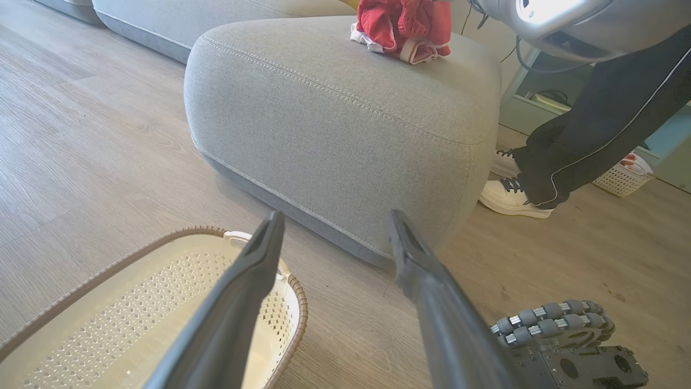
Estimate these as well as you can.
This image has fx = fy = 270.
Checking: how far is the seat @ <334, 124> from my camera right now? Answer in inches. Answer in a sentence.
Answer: The depth of the seat @ <334, 124> is 15.3 in.
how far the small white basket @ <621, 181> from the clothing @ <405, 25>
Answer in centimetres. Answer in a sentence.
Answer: Going straight from the small white basket @ <621, 181> to the clothing @ <405, 25> covers 131.9 cm.
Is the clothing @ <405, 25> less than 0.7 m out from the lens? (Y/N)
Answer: Y
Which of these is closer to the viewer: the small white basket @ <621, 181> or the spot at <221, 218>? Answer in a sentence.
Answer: Comparing the small white basket @ <621, 181> and the spot at <221, 218>, the smaller distance from the camera belongs to the spot at <221, 218>.
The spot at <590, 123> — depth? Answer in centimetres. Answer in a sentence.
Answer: In camera coordinates, the spot at <590, 123> has a depth of 61.0 cm.
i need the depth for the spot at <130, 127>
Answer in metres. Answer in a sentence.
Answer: The spot at <130, 127> is at a depth of 0.742 m.
